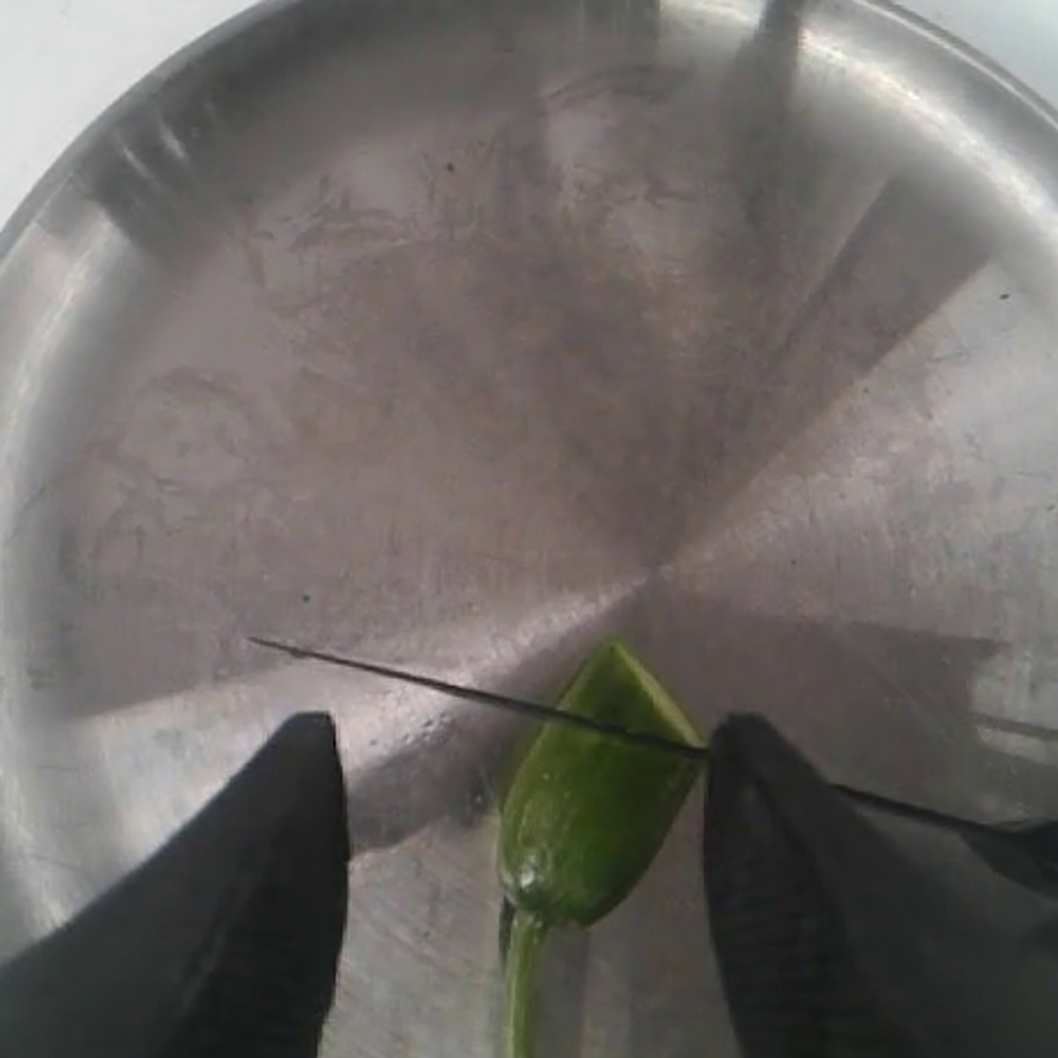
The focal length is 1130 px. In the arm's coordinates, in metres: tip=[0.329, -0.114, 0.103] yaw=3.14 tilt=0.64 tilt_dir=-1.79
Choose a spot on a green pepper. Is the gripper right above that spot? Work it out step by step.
Green pepper: at (592, 808)
Spot straight below the gripper: (447, 799)
Error right in the image ≈ 0.017 m
Error up in the image ≈ -0.002 m
Image right, in the arm's axes = (cos(yaw), sin(yaw)) = (cos(3.14), sin(3.14)) = (-1.000, 0.002)
Image up, in the arm's axes = (-sin(yaw), cos(yaw)) = (-0.002, -1.000)
Move = error right * image right + error up * image up = 0.017 * (-1.000, 0.002) + (-0.002) * (-0.002, -1.000) = (-0.017, 0.002) m
Goal = tip + move = (0.329, -0.114) + (-0.017, 0.002) = (0.312, -0.112) m
Length of the move = sqrt((-0.017)^2 + 0.002^2) = 0.017 m
Lined up (within 0.02 m)? 0.017 < 0.02, so yes
